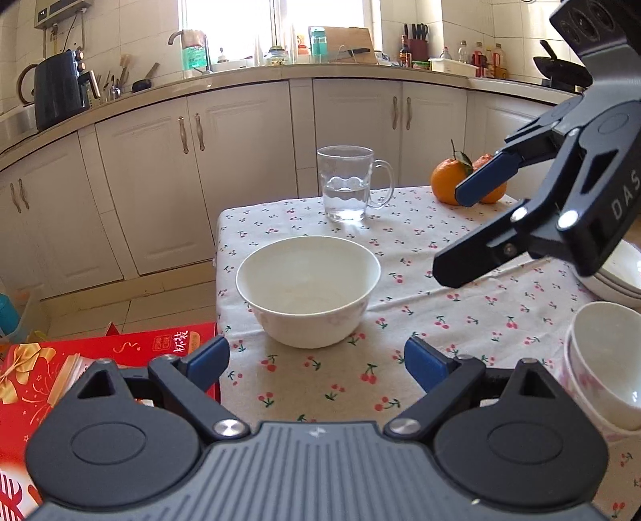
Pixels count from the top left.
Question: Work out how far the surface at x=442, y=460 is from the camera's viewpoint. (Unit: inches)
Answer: 1.8 in

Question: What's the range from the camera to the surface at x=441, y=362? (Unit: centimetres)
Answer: 10.2 cm

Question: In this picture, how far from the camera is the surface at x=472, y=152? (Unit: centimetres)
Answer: 121.8 cm

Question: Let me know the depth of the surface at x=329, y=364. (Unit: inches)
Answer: 8.6 in

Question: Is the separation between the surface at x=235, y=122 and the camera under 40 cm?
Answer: No

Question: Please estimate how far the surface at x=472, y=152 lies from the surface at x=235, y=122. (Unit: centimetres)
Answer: 107.1 cm

